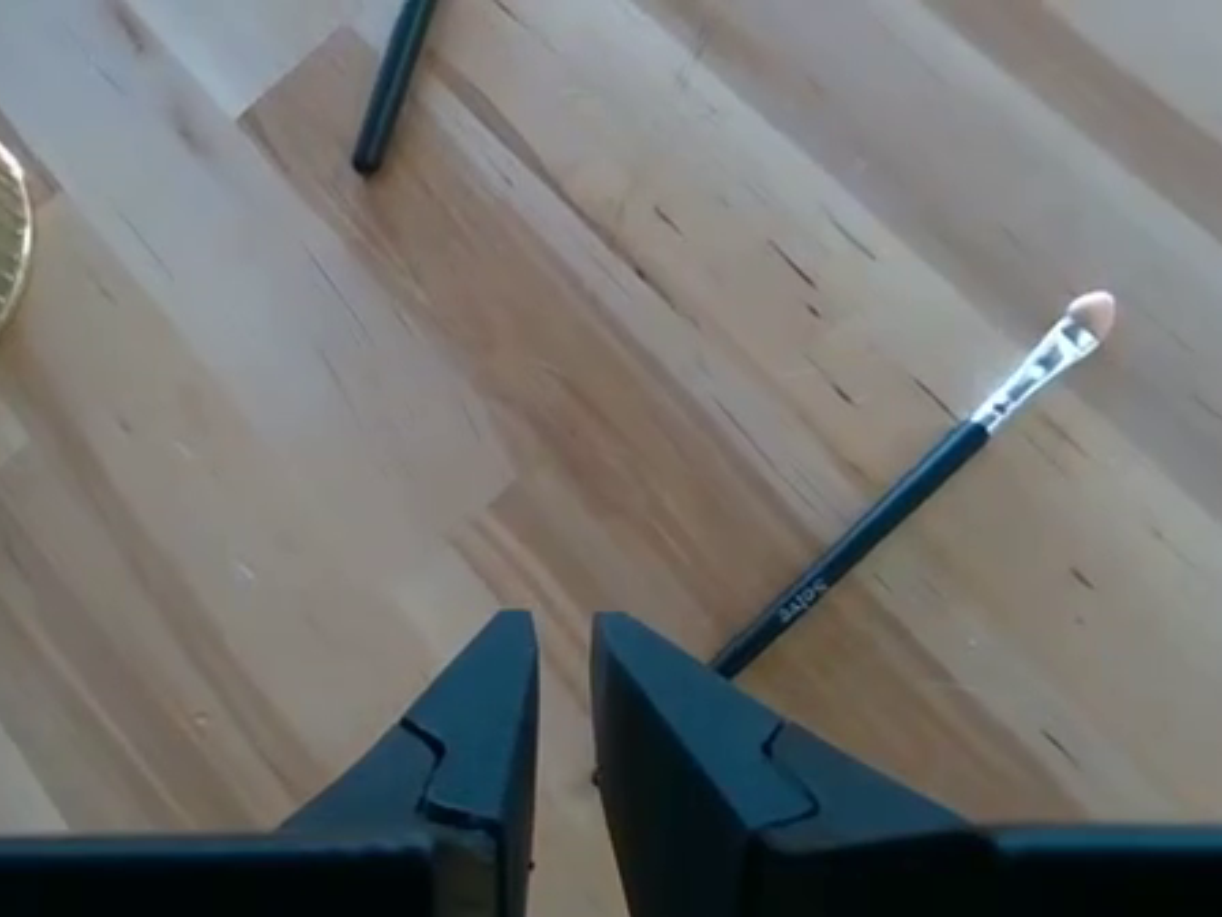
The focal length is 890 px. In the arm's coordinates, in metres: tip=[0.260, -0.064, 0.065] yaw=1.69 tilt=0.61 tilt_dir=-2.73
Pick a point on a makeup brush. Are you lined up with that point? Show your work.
Makeup brush: at (1070, 342)
Going straight down, the gripper lands at: (619, 663)
Gap right in the image ≈ 0.094 m
Gap up in the image ≈ 0.064 m
Image right, in the arm's axes = (cos(yaw), sin(yaw)) = (cos(1.69), sin(1.69)) = (-0.119, 0.993)
Image up, in the arm's axes = (-sin(yaw), cos(yaw)) = (-0.993, -0.119)
Move = gap right · image right + gap up · image up = 0.094 · (-0.119, 0.993) + 0.064 · (-0.993, -0.119) = (-0.075, 0.086) m
Goal = tip + move = (0.260, -0.064) + (-0.075, 0.086) = (0.185, 0.022) m
Length of the move = √((-0.075)² + 0.086²) = 0.114 m
Lined up (within 0.02 m)? 0.114 ≥ 0.02, so no
